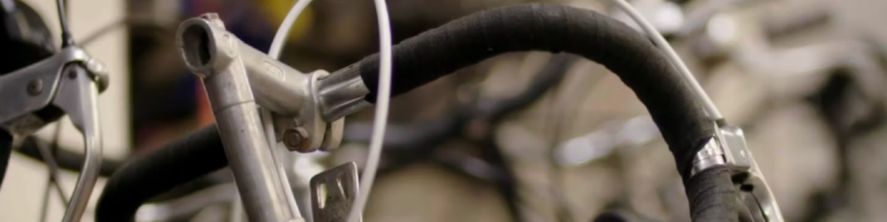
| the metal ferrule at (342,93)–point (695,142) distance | 19.2 centimeters |
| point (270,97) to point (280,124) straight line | 2.5 centimeters |
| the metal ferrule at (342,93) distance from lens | 53.1 centimeters |
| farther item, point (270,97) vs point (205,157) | Point (205,157) |
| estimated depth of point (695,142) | 52.8 centimeters |
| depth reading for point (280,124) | 53.9 centimeters |
